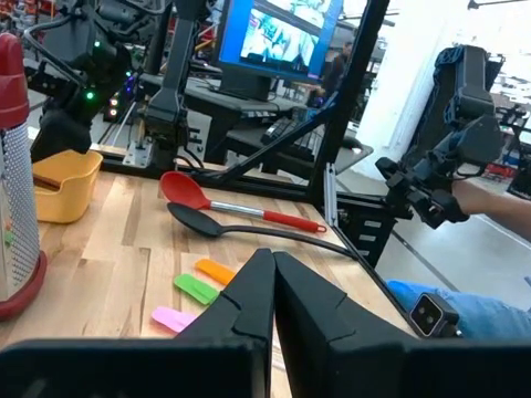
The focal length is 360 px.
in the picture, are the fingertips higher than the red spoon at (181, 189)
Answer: No.
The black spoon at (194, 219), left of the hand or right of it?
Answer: Left.
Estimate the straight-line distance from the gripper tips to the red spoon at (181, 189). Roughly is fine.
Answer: 44 cm.
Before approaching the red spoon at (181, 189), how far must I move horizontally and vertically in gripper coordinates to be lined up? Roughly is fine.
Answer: Left by 10 cm / down by 11 cm.
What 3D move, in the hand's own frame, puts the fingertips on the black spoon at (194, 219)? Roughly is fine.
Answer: Left by 7 cm / down by 13 cm / forward by 36 cm.
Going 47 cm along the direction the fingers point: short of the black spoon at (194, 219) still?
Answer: No.
